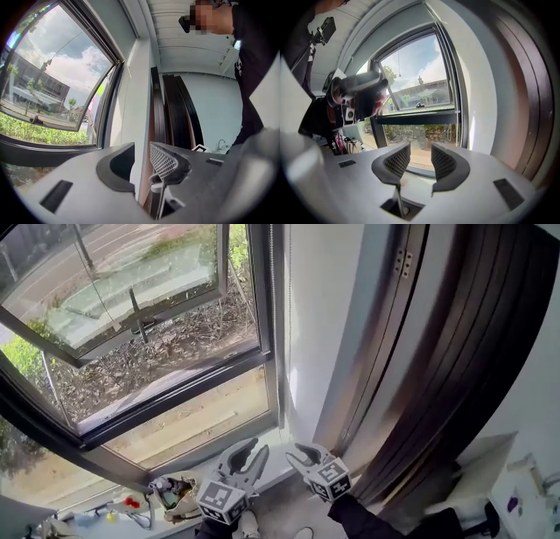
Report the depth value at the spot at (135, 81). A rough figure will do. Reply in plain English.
It's about 48 cm away.
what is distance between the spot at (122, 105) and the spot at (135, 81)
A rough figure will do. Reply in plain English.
About 22 cm apart.
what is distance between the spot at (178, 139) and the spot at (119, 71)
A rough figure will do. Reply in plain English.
Looks like 76 cm.
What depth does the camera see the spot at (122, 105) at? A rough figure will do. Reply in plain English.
Depth: 45 cm.
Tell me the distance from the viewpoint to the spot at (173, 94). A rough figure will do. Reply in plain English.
The depth is 54 cm.
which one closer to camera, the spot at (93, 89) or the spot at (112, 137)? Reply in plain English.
Looks like the spot at (112, 137).
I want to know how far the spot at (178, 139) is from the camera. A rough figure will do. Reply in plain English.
Roughly 43 cm from the viewpoint.
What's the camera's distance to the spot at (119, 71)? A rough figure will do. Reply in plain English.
It's 54 cm away.
